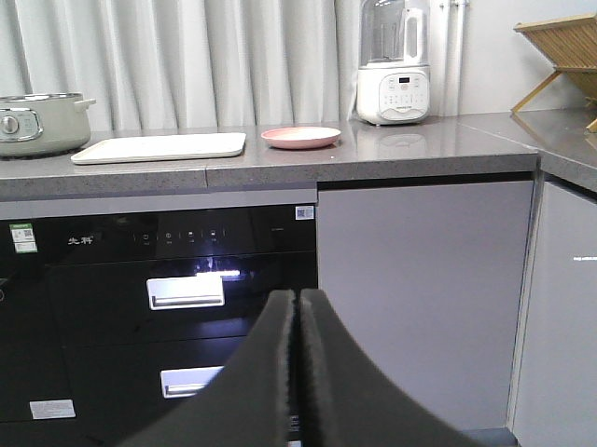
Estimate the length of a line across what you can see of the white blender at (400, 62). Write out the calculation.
Real span ≈ 19.1 cm
Edge pixels: (360, 62), (426, 62)
Span in the image = 426 − 360 = 66 px
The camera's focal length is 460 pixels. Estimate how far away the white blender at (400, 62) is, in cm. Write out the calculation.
Depth = focal length × real span ÷ span in the image = 460 × 19.1 ÷ 66 = 133.1 cm
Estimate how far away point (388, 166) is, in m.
0.94
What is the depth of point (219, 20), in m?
1.45
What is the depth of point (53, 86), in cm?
149.0
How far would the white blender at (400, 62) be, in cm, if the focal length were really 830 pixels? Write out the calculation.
Depth = focal length × real span ÷ span in the image = 830 × 19.1 ÷ 66 = 240.2 cm
